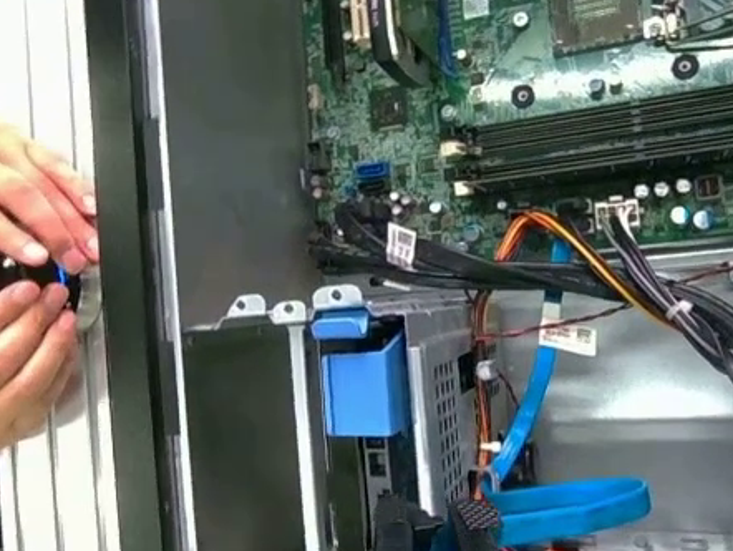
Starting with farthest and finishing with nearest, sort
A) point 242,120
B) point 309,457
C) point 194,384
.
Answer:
point 242,120 > point 194,384 > point 309,457

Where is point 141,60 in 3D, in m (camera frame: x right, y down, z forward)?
(-0.078, -0.075, 0.230)

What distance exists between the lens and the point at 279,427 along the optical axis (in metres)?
0.32

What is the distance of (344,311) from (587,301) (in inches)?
4.71

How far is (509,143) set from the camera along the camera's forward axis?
32.4 centimetres

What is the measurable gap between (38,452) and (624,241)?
0.43m

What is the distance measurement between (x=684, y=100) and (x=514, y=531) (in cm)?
22.0

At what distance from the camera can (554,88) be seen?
32.3 cm

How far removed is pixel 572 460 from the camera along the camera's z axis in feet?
1.10

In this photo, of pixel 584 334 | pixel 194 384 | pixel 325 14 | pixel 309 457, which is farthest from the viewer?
pixel 325 14

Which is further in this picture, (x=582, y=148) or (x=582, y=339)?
(x=582, y=148)

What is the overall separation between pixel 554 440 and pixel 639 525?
0.187 feet

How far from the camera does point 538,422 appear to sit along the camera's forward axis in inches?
13.44

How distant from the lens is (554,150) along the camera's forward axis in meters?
0.32

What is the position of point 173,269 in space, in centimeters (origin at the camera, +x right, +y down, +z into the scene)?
(-6.5, -0.2, 22.5)

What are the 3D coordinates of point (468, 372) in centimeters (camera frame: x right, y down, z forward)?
(4.2, 4.0, 27.2)

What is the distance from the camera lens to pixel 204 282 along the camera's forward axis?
248 mm

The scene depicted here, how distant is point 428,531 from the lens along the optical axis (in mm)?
156

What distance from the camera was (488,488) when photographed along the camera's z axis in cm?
26.0

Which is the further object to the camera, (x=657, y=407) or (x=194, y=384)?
(x=657, y=407)

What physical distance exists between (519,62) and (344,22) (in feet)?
0.33

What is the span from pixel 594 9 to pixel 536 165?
0.08m

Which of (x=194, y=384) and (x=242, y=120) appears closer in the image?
(x=194, y=384)
